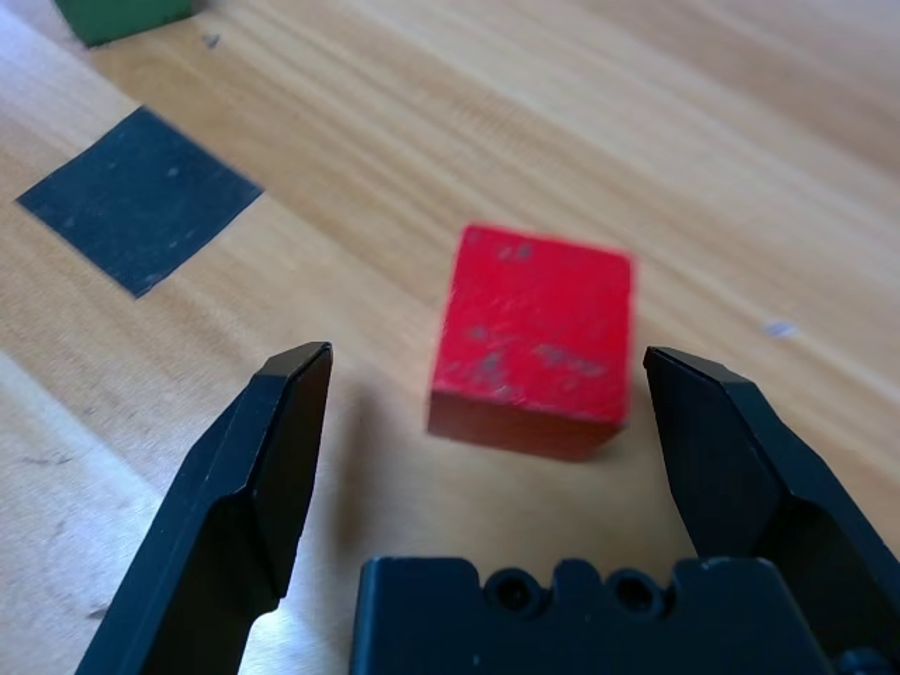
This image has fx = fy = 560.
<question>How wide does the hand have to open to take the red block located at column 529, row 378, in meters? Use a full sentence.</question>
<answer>The breadth of the red block located at column 529, row 378 is about 0.037 m.</answer>
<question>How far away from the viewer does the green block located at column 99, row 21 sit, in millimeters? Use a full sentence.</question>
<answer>In this image, the depth of the green block located at column 99, row 21 is roughly 182 mm.</answer>
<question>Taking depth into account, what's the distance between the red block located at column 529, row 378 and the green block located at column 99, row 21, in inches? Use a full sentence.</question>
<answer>The real-world distance between the red block located at column 529, row 378 and the green block located at column 99, row 21 is approximately 7.4 in.</answer>
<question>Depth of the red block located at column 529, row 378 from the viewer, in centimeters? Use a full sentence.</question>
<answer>The camera sees the red block located at column 529, row 378 at a depth of 10.7 cm.</answer>
